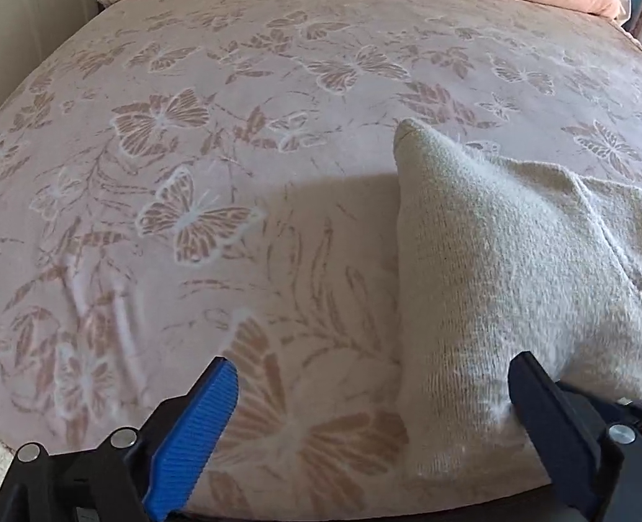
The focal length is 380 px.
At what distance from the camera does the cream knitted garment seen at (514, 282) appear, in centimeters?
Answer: 20.1 centimeters
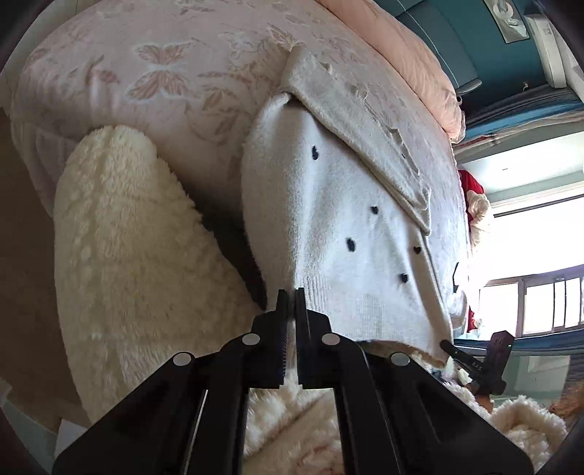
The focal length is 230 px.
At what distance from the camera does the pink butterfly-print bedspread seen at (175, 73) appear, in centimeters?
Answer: 19.1 centimeters
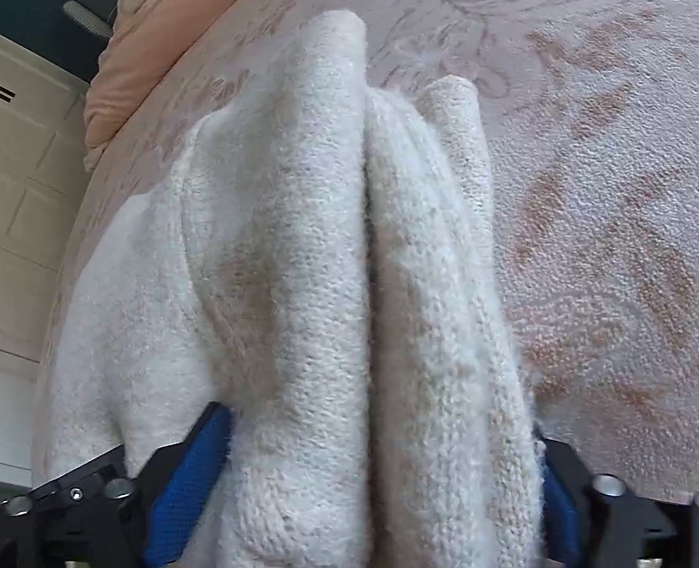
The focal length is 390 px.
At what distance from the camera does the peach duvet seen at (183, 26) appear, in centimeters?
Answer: 75.9 centimeters
